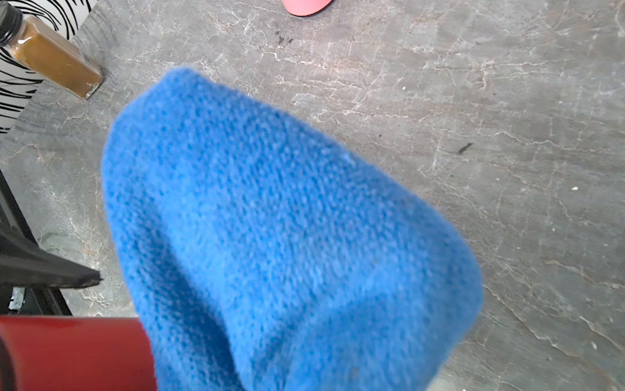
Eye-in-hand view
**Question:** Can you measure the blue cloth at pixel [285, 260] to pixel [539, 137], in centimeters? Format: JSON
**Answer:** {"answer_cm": 23.3}

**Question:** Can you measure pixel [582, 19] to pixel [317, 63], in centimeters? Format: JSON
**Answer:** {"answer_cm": 20.2}

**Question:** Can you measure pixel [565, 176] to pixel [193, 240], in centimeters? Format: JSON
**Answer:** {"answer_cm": 23.9}

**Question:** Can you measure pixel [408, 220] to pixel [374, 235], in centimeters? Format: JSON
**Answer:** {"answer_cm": 0.7}

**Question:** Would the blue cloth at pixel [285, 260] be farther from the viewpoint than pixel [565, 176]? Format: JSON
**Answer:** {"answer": false}

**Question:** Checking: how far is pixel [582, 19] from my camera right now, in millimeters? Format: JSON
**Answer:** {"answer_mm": 241}

